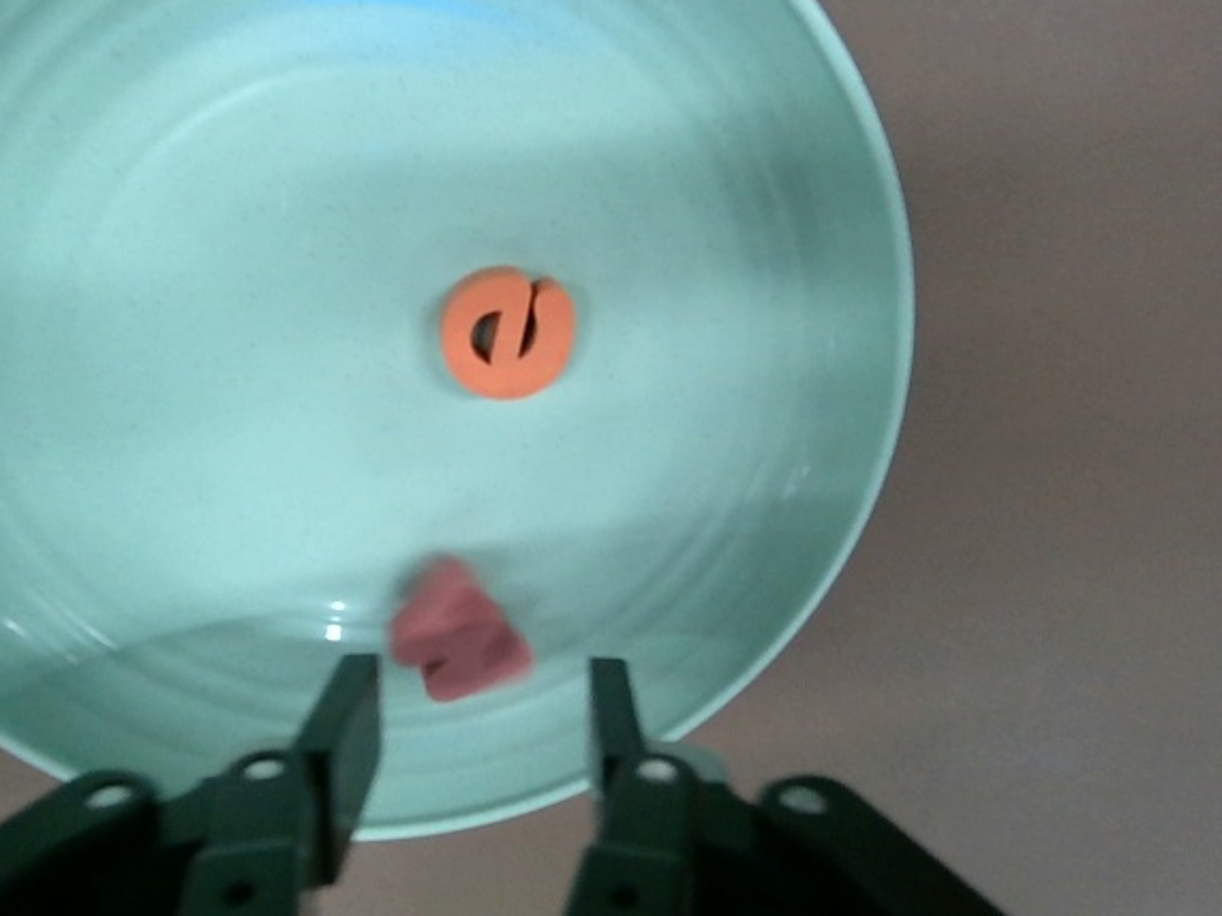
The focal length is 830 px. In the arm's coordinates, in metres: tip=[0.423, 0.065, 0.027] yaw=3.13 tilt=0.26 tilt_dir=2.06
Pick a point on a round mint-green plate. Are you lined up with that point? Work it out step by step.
Round mint-green plate: at (191, 144)
Spot straight below the gripper: (483, 667)
Error right in the image ≈ -0.047 m
Error up in the image ≈ 0.106 m
Image right, in the arm's axes = (cos(yaw), sin(yaw)) = (cos(3.13), sin(3.13)) = (-1.000, 0.012)
Image up, in the arm's axes = (-sin(yaw), cos(yaw)) = (-0.012, -1.000)
Move = error right * image right + error up * image up = -0.047 * (-1.000, 0.012) + 0.106 * (-0.012, -1.000) = (0.046, -0.107) m
Target = tip + move = (0.423, 0.065) + (0.046, -0.107) = (0.469, -0.042) m
Distance to move = sqrt(0.046^2 + (-0.107)^2) = 0.116 m
Lined up (within 0.02 m)? 0.116 >= 0.02, so no
